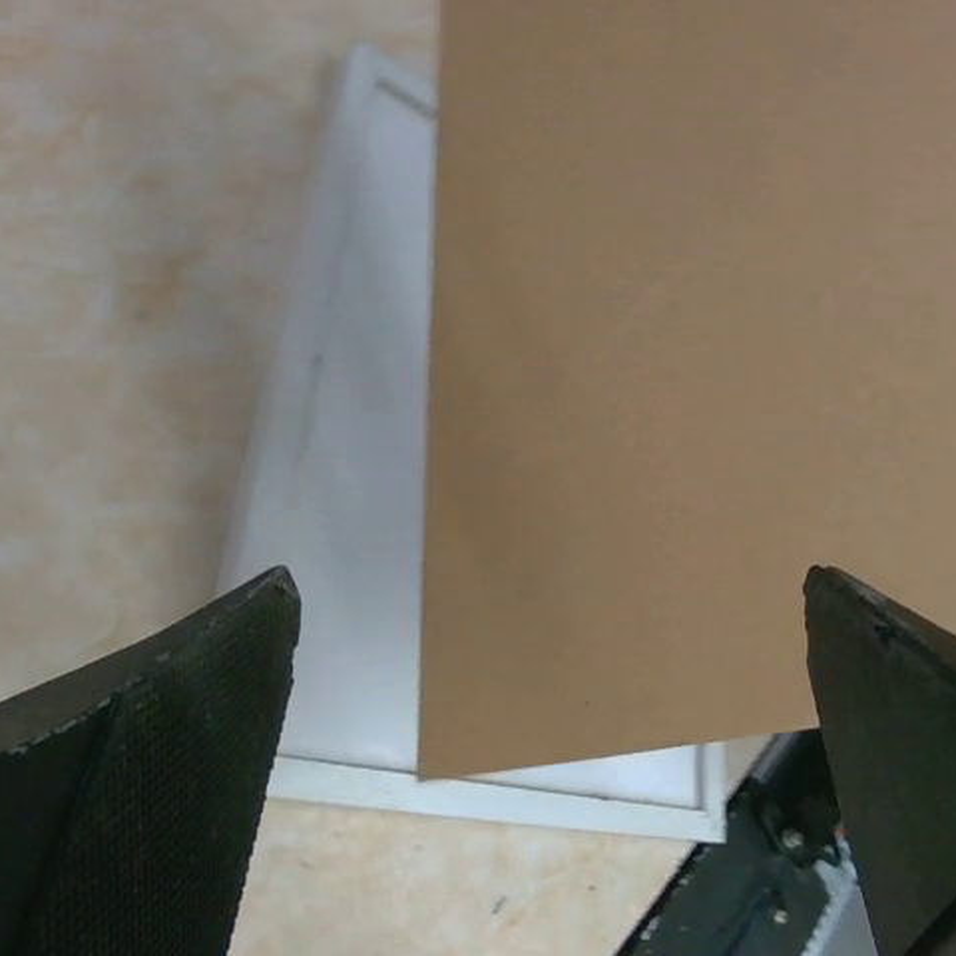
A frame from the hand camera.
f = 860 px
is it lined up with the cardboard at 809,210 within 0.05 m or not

No.

